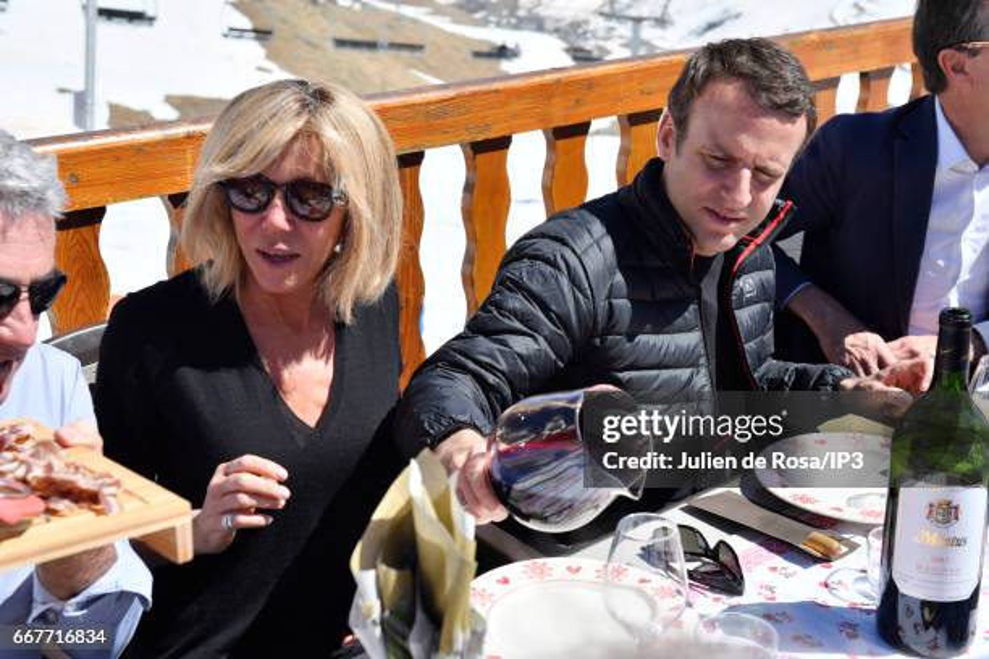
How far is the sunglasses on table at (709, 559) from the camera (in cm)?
140.0
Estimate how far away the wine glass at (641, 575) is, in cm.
115.3
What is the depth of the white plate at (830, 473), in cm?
165.9
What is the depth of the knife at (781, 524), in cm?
153.5
